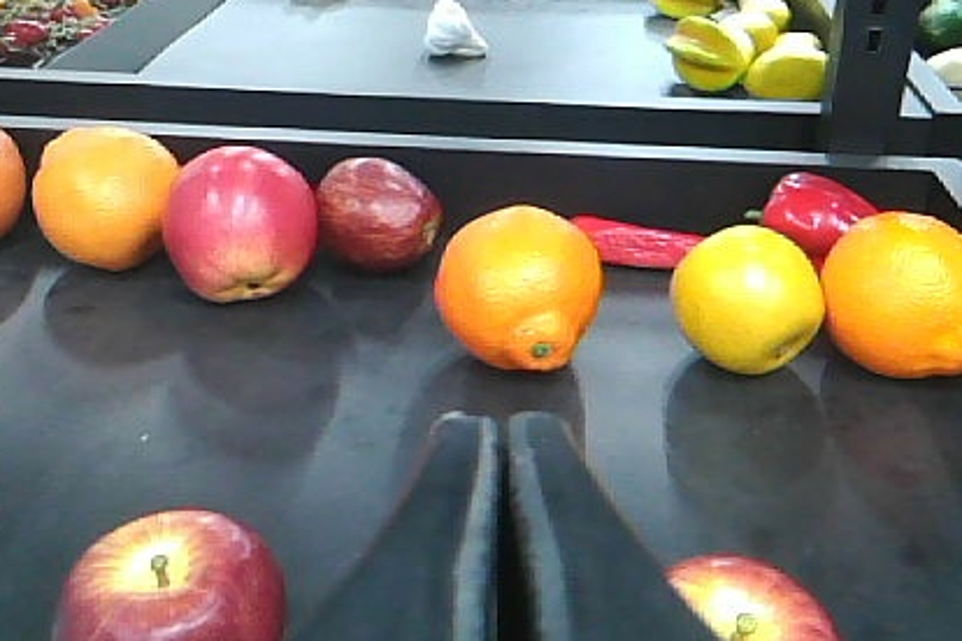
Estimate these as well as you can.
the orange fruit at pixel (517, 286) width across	8.8 centimeters
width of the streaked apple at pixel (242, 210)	9.2 centimeters
